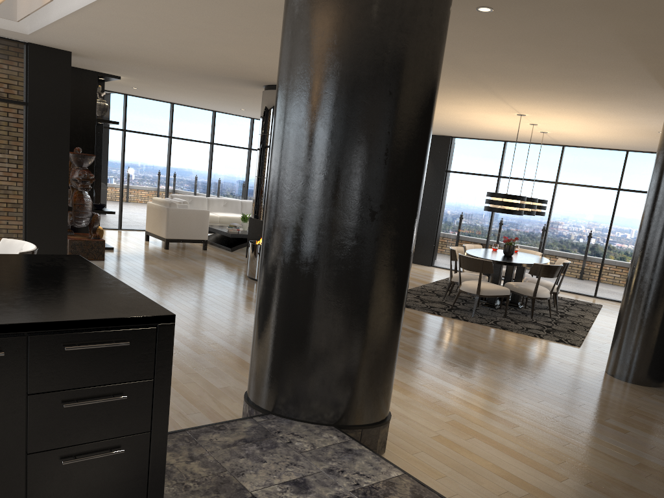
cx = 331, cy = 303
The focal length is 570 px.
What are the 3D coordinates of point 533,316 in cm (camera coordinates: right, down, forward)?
(292, 18, 828)

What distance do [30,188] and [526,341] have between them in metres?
6.43

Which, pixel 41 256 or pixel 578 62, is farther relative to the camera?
pixel 578 62

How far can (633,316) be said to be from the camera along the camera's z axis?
5.57m

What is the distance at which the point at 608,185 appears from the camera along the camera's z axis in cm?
1055

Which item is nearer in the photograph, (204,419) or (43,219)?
(204,419)

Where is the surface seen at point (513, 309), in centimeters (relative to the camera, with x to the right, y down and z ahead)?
(273, 9, 859)

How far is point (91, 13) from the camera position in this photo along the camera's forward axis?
4.98 meters

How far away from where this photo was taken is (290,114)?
304 cm

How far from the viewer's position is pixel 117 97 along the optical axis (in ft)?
37.5

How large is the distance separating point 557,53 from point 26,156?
6.20 metres

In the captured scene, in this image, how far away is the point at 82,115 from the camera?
344 inches

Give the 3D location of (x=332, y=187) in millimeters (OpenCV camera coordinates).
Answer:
(2, -610, 3005)

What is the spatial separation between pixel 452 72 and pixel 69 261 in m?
4.29

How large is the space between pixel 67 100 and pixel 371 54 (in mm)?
5817

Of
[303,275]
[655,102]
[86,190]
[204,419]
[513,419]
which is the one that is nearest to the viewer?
[303,275]

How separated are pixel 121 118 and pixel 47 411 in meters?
11.1

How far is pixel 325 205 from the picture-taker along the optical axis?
3030mm

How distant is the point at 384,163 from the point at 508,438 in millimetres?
2153

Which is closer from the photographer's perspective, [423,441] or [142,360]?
[142,360]

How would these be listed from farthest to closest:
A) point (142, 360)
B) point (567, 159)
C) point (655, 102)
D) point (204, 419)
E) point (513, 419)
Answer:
point (567, 159) > point (655, 102) > point (513, 419) > point (204, 419) > point (142, 360)

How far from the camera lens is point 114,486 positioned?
6.63ft

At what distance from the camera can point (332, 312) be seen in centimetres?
314
